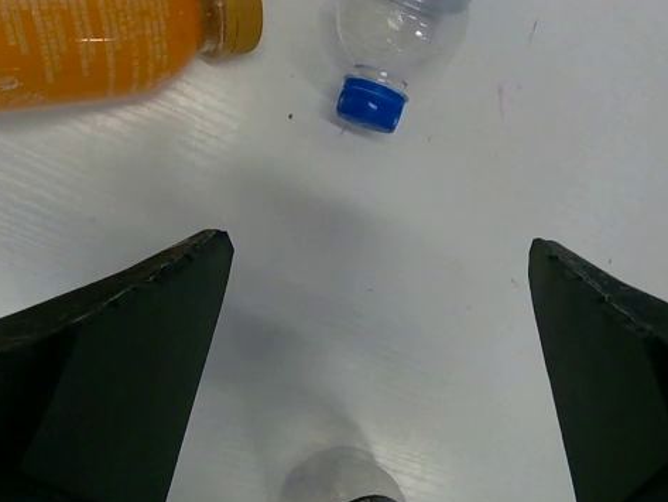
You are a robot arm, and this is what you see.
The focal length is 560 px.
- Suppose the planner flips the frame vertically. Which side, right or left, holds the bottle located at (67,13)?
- left
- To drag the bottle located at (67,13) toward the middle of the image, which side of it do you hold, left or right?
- right
